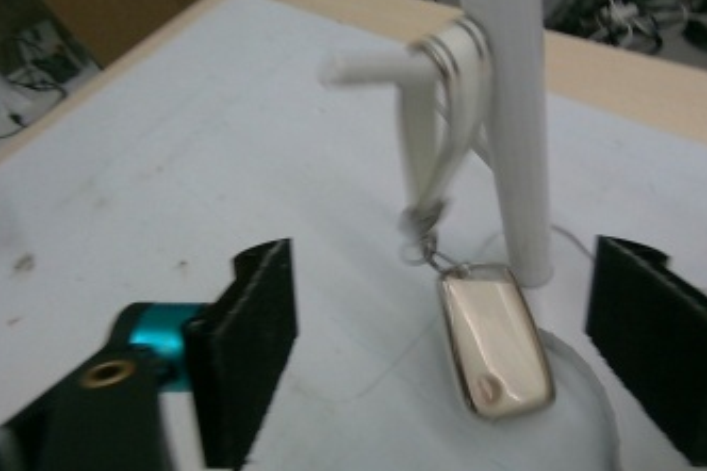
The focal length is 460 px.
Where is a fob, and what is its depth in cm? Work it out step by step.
Pixel: (501, 367)
Endpoints: (451, 351), (535, 326)
Span in pixels = sqrt((535 - 451)**2 + (351 - 326)**2) = 88 px
Real span ~ 3.6 cm
Distance from the camera = focal length * real span / span in pixels = 460 * 3.6 / 88 = 18.8 cm
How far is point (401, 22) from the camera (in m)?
0.438
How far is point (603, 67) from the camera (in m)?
0.326
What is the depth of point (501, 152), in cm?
15.8
